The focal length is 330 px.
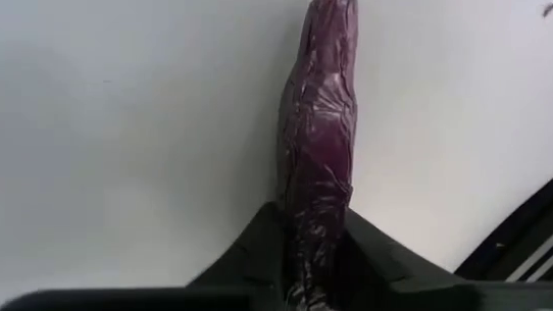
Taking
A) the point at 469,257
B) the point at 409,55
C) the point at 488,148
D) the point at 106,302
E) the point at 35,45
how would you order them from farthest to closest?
the point at 469,257 → the point at 488,148 → the point at 409,55 → the point at 35,45 → the point at 106,302

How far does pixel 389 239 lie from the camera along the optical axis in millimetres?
76

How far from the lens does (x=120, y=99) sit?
0.084m

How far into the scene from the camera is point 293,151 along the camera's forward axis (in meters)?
0.080

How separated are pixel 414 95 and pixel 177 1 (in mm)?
75

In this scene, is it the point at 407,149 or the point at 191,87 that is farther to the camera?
the point at 407,149

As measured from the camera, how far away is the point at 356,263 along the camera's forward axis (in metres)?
0.072

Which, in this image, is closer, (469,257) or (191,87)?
(191,87)

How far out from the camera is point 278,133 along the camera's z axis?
0.310 ft

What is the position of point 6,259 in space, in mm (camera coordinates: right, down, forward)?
(-77, 30, 94)

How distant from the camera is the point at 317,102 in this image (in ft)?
0.254

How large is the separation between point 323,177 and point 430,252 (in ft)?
0.288

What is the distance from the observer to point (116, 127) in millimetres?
87

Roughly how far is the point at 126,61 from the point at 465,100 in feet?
0.345

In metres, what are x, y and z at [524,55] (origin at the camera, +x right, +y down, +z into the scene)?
(0.083, -0.033, 0.109)

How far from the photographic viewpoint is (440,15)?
0.096m

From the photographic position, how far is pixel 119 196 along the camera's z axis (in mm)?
95

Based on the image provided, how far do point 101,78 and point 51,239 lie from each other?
5.0 centimetres

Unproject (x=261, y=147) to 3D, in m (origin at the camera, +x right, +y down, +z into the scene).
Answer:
(-0.004, -0.002, 0.100)

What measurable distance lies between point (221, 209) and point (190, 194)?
0.038 feet

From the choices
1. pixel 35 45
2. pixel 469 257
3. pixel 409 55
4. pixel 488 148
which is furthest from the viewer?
pixel 469 257

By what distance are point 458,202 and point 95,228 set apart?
0.428 feet
